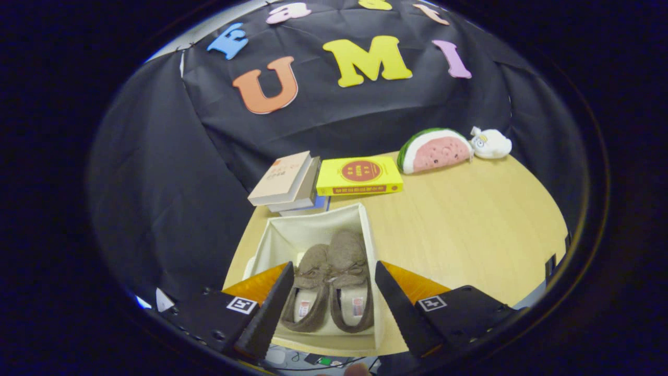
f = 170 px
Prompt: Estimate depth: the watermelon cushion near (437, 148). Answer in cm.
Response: Close to 47.8 cm.

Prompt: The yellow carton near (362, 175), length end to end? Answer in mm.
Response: close to 260 mm

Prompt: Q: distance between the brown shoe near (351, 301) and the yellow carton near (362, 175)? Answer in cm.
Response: Best guess: 39.9 cm.

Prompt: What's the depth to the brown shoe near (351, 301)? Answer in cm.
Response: It's about 24.8 cm away.

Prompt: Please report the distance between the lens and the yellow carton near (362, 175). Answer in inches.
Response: 20.4 in.

